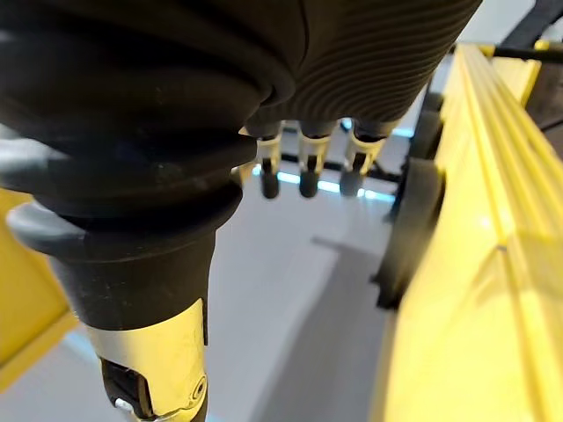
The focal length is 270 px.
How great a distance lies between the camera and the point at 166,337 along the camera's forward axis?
0.249ft

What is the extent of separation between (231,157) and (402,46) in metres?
0.06

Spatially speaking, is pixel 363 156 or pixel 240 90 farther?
pixel 363 156

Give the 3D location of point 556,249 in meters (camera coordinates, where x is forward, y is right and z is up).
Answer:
(0.198, 0.215, -0.021)

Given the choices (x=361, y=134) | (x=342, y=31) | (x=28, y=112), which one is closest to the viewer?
(x=28, y=112)

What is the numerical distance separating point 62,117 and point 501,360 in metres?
0.24

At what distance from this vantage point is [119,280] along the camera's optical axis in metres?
0.06

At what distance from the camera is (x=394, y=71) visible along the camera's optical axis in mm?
78

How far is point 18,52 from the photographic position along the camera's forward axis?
37 mm

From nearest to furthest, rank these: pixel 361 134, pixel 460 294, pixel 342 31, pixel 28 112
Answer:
pixel 28 112 < pixel 342 31 < pixel 361 134 < pixel 460 294

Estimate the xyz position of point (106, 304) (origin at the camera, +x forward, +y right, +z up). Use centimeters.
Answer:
(6.6, -4.2, -2.1)

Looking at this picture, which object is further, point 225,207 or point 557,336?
point 557,336

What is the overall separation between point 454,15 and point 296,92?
4.5 centimetres

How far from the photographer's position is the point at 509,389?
147 millimetres

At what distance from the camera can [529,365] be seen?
14.3 cm

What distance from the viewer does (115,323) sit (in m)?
0.07

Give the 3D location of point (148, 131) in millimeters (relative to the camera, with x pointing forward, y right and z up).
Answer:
(50, -24, 17)

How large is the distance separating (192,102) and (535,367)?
8.16 inches

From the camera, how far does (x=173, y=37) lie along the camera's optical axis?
0.05 meters

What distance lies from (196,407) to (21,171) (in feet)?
0.32

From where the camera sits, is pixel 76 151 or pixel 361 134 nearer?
pixel 76 151

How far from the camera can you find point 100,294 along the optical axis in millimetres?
64
